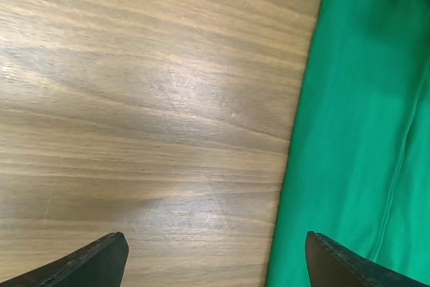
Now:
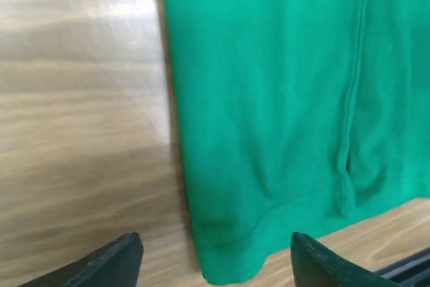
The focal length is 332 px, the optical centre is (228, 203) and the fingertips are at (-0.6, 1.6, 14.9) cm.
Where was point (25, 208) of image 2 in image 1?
out of view
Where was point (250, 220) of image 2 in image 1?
out of view
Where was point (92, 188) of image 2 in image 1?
[196, 285]
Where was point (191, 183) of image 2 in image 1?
out of view
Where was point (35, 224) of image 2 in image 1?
out of view
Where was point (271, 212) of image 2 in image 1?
out of view
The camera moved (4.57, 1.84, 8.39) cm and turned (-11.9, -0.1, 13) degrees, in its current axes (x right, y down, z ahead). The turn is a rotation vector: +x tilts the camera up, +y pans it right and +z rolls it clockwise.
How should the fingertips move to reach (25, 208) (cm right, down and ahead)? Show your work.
Match in image 1: out of view, so can't triangulate
Depth by eye ≈ 13.5 cm
Right of the camera = (x - centre x) * depth / focal length = (25 - 228) * 13.5 / 332 = -8.3 cm
Down from the camera = (y - centre y) * depth / focal length = (208 - 203) * 13.5 / 332 = 0.2 cm
Offset = (right, down, depth) - fingertips = (-8.3, 0.2, 13.5) - (-0.6, 1.6, 14.9) = (-7.7, -1.4, -1.4) cm
Would closing now pinch that exact spot? no
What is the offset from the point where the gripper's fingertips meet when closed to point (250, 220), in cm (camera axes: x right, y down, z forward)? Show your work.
Match in image 1: out of view, so can't triangulate
Depth by eye ≈ 19.1 cm
Right of the camera = (x - centre x) * depth / focal length = (250 - 228) * 19.1 / 332 = 1.3 cm
Down from the camera = (y - centre y) * depth / focal length = (220 - 203) * 19.1 / 332 = 1.0 cm
Offset = (right, down, depth) - fingertips = (1.3, 1.0, 19.1) - (-0.6, 1.6, 14.9) = (1.9, -0.6, 4.2) cm
Would closing now pinch that exact spot? no
